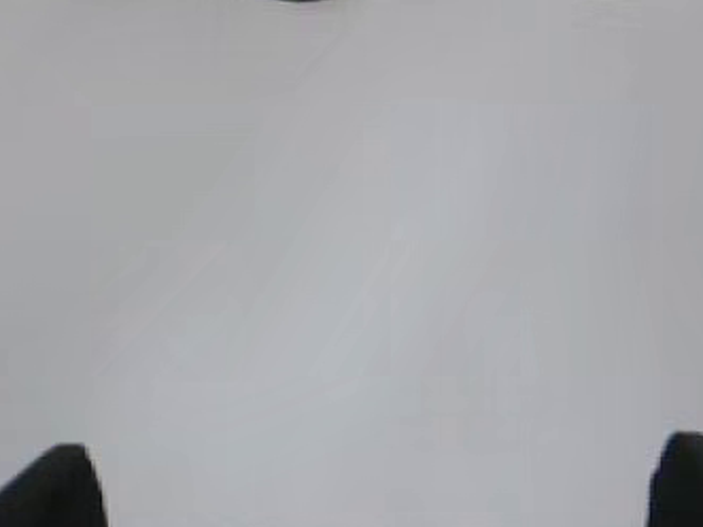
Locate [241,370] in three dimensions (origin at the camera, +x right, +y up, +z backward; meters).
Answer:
(-0.033, -0.032, -0.315)

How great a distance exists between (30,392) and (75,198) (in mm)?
74

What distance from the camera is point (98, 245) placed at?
0.341 metres

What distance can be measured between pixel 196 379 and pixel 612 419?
0.410ft

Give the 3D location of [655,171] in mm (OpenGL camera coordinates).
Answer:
(108, 33, -369)

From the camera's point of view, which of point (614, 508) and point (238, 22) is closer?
point (614, 508)

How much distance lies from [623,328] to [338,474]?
104 millimetres

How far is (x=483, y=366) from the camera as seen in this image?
31.8cm

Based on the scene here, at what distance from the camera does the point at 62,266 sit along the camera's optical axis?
1.103 feet

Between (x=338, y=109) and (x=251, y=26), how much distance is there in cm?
5.5

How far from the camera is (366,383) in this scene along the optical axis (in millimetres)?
313

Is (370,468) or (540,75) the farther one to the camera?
(540,75)

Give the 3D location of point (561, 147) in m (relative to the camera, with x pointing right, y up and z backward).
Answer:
(0.076, 0.042, -0.375)

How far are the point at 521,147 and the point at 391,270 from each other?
0.243 ft

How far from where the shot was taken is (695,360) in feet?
1.053

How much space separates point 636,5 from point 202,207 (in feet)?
0.650

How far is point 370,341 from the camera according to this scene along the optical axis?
1.059 feet

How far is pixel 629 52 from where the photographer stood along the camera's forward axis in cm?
40.6

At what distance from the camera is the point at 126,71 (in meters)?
0.391

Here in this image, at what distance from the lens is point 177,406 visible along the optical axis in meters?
0.307
